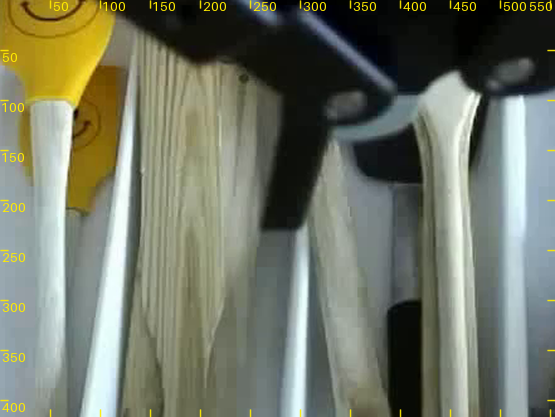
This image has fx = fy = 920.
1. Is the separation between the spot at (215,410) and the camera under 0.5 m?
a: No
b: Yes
b
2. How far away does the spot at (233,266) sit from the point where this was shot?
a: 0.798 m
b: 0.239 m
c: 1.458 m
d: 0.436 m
d
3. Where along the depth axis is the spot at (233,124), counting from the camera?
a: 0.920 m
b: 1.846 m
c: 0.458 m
c
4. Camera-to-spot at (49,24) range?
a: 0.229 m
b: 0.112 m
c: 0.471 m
c
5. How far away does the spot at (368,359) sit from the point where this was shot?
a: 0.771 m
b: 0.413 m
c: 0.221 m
b
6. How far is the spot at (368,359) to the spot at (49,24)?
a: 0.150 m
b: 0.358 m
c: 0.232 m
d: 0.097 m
c
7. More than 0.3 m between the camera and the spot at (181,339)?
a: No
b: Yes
b
